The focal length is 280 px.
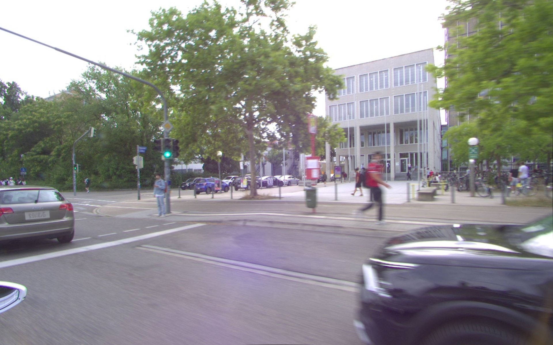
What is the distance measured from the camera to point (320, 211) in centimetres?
1003

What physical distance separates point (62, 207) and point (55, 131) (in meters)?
46.3

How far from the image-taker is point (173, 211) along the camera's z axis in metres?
13.1

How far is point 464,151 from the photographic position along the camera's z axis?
22.6 metres

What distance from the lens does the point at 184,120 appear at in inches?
741

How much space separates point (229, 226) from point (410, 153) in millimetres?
47475

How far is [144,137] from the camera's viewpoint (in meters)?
37.8

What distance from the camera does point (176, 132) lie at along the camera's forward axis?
61.4 feet

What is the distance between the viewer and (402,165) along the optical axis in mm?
54320

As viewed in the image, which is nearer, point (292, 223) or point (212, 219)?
point (292, 223)

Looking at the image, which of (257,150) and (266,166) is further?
(266,166)

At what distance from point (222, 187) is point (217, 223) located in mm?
18805

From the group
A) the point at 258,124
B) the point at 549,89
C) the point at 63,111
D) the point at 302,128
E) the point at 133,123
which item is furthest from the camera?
the point at 63,111

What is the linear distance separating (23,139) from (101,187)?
19.0m

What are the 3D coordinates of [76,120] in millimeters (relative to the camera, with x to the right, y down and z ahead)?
(-25899, -7093, 36582)

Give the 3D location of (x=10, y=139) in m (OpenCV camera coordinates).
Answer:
(-35.22, -4.81, 37.36)

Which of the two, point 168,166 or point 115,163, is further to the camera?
point 168,166

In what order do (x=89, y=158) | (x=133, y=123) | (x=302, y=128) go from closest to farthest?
(x=302, y=128) < (x=133, y=123) < (x=89, y=158)

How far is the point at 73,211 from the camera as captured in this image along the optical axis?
664cm

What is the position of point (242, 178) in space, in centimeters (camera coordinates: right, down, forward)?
(-356, 11, 2926)

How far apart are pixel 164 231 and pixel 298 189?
958 inches

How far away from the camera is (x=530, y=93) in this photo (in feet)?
27.0

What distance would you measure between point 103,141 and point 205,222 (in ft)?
98.1
